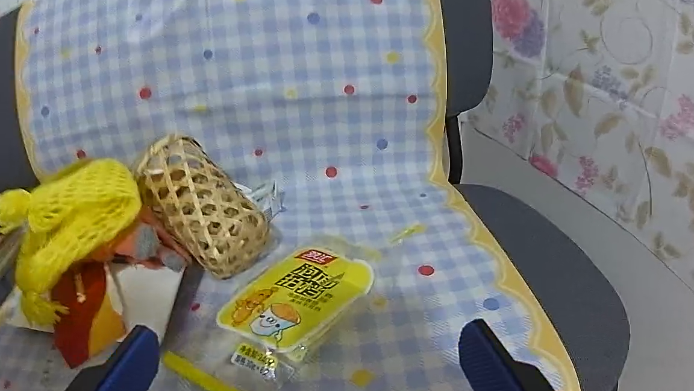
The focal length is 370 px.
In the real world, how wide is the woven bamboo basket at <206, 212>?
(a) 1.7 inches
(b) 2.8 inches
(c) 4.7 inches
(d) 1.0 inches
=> (b) 2.8 inches
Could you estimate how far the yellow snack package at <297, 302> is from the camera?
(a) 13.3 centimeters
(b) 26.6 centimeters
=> (b) 26.6 centimeters
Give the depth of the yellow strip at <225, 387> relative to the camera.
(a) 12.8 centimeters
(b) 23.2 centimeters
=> (b) 23.2 centimeters
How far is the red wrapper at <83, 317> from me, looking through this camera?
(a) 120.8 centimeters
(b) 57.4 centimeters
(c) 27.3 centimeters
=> (c) 27.3 centimeters
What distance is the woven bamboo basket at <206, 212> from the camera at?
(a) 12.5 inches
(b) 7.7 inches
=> (a) 12.5 inches
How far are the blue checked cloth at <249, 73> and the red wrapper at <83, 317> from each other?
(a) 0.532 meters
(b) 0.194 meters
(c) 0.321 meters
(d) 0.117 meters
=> (c) 0.321 meters
